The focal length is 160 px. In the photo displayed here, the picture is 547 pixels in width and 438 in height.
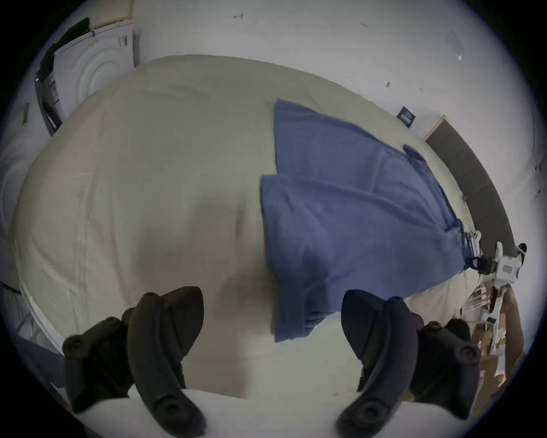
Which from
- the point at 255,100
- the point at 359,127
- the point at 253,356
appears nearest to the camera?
the point at 253,356

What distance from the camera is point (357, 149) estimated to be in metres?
0.27

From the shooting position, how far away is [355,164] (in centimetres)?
24.4

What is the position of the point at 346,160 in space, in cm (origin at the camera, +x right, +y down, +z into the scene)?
(12.1, -9.8, 24.1)

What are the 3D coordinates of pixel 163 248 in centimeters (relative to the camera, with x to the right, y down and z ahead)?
(-10.0, 2.6, 12.4)

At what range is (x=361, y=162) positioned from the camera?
251 mm

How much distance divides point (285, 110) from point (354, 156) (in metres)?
0.16

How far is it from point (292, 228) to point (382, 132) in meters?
0.50

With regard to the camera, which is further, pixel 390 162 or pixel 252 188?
pixel 390 162

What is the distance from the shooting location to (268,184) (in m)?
0.18

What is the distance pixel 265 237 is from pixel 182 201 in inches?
3.60

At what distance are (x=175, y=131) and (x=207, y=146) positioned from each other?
2.63 inches

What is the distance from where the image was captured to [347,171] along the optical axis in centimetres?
22.8

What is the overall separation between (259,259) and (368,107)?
0.83 m

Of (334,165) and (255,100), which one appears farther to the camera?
(255,100)

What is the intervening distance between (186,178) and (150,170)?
0.171ft

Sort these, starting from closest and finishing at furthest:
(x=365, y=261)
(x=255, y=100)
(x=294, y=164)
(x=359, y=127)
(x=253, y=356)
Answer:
(x=253, y=356) < (x=365, y=261) < (x=294, y=164) < (x=255, y=100) < (x=359, y=127)

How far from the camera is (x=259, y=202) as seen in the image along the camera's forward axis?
0.17m

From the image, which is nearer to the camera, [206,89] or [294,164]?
[294,164]

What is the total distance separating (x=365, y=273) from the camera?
163 millimetres

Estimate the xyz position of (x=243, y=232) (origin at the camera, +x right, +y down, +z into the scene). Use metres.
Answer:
(-0.029, 0.012, 0.152)

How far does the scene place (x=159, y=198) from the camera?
13.9cm

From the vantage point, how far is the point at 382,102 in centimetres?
75.8
